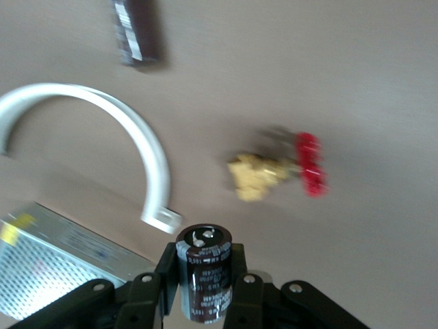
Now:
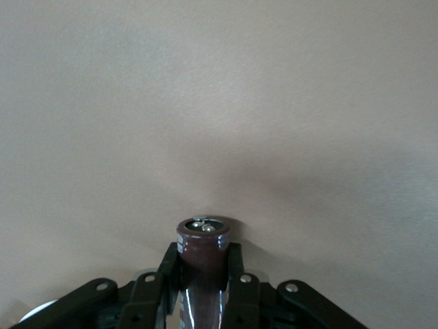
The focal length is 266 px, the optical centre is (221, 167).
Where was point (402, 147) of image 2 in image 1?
out of view
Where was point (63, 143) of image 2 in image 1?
out of view
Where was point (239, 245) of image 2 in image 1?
on the gripper
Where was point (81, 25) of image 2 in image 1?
out of view
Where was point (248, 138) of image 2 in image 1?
out of view
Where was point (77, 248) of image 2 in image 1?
[33, 40]
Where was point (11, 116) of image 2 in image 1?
out of view
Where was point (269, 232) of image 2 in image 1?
out of view
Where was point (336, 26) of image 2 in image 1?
out of view
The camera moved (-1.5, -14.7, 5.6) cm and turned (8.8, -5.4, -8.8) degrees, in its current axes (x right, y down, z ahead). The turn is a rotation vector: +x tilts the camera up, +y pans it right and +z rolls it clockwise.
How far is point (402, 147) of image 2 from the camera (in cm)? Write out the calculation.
Match in image 1: out of view, so can't triangulate
Depth by eye ~ 14.3 cm
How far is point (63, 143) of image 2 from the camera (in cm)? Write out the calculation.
Match in image 1: out of view, so can't triangulate
Depth by eye ~ 17.8 cm
